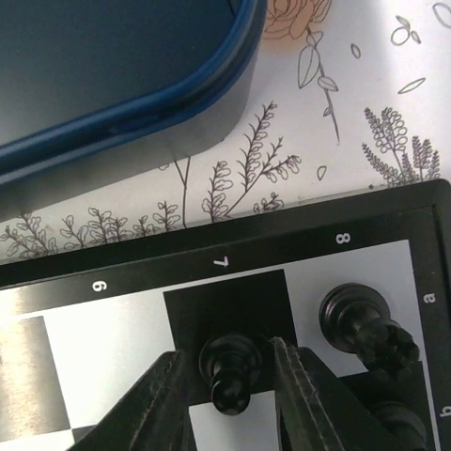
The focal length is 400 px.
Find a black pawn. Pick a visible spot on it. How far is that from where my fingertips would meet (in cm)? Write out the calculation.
Where the fingertips would meet: pixel (240, 372), depth ≈ 9.5 cm
Black pawn: pixel (228, 354), depth ≈ 9.8 cm
Forward = object depth - fingertip depth = 9.8 - 9.5 = 0.3 cm
Right of the fingertips ≈ -0.3 cm
Down from the fingertips ≈ -0.3 cm
Total distance = sqrt(forward^2 + right^2 + down^2) = sqrt(0.3^2 + (-0.3)^2 + (-0.3)^2) = 0.5 cm
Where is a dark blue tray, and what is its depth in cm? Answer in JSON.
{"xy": [12, 102], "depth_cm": 11.4}
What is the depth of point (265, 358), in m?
0.105
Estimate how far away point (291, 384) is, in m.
0.079
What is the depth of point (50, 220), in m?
0.118
